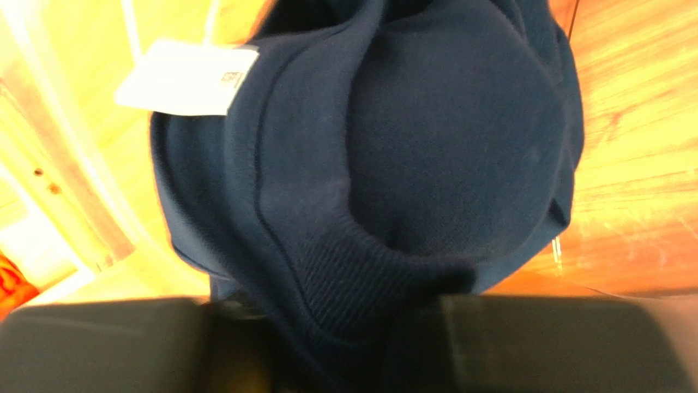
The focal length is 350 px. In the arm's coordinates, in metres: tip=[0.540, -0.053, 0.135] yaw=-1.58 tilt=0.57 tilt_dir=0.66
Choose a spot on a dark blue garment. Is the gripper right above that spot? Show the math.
Dark blue garment: at (367, 195)
Going straight down, the gripper lands at: (404, 154)
Error right in the picture ~ 0.027 m, ignoring height (the point only appears left of the landing spot because of the viewpoint)
Error up in the picture ~ 0.046 m, ignoring height (the point only appears below the landing spot because of the viewpoint)
Picture right, in the arm's axes = (cos(yaw), sin(yaw)) = (cos(-1.58), sin(-1.58)) = (-0.009, -1.000)
Picture up, in the arm's axes = (-sin(yaw), cos(yaw)) = (1.000, -0.009)
Move = error right * picture right + error up * picture up = 0.027 * (-0.009, -1.000) + 0.046 * (1.000, -0.009) = (0.046, -0.027) m
Goal = tip + move = (0.540, -0.053) + (0.046, -0.027) = (0.586, -0.080) m
Length of the move = sqrt(0.046**2 + (-0.027)**2) = 0.053 m
Lined up (within 0.02 m)? 0.053 >= 0.02, so no
